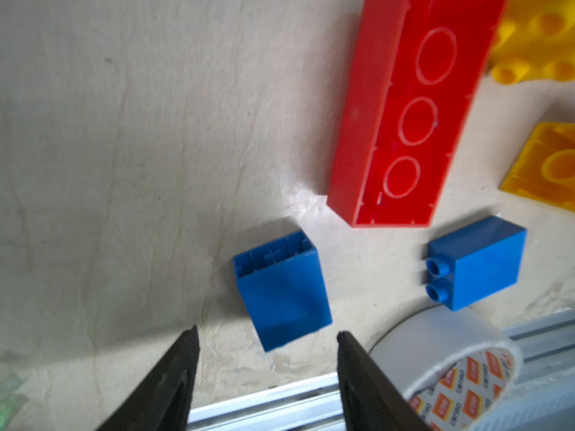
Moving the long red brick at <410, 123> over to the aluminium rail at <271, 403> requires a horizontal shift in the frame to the left.
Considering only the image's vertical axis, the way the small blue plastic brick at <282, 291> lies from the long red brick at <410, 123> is down.
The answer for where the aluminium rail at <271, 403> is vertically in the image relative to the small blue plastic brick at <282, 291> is down.
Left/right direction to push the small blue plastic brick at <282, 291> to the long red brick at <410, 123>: right.
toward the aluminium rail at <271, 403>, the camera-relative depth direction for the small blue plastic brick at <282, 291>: farther
